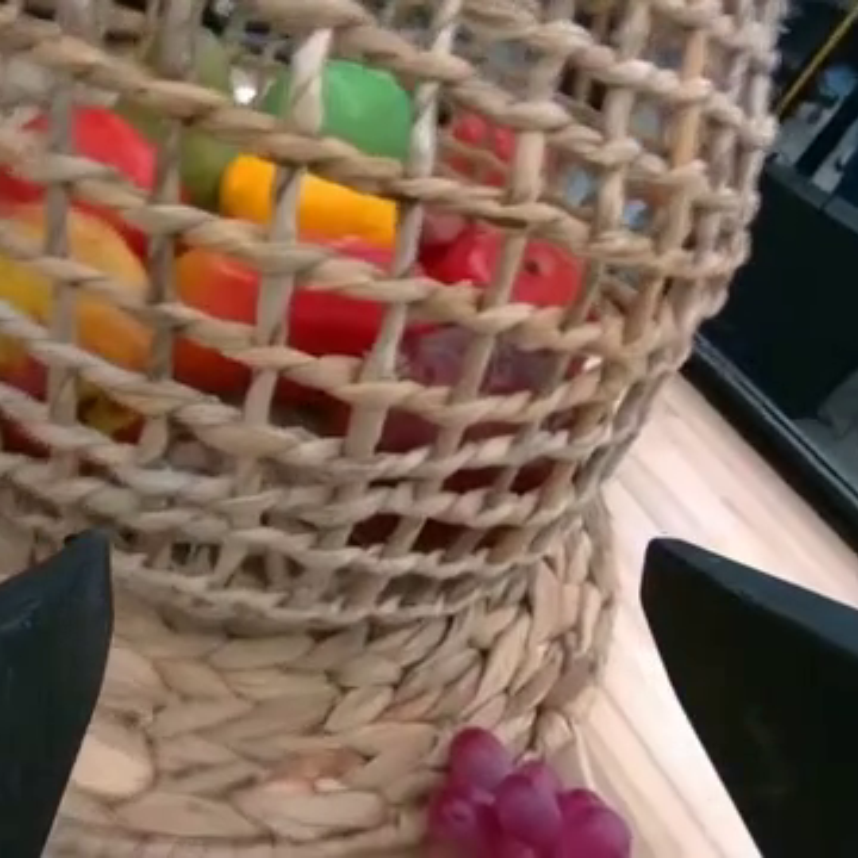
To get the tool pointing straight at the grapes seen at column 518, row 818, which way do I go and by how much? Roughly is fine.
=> Right: 4 centimetres / down: 11 centimetres.
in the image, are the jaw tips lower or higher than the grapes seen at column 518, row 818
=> Higher.
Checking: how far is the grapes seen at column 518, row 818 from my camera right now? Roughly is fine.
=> 20 centimetres.
